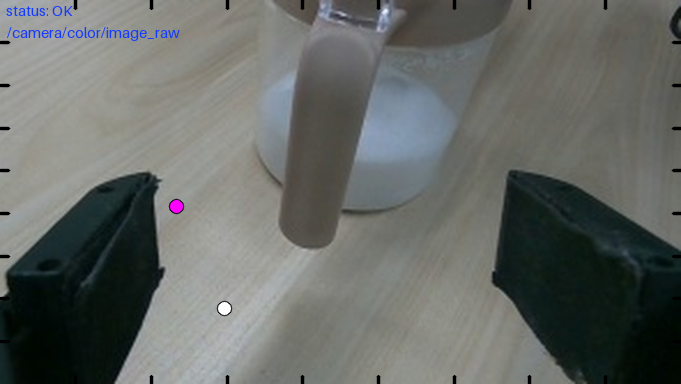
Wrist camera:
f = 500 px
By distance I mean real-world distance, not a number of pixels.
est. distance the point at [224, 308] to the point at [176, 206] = 1.9 in
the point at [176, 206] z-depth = 7.3 in
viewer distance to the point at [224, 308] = 6.4 in
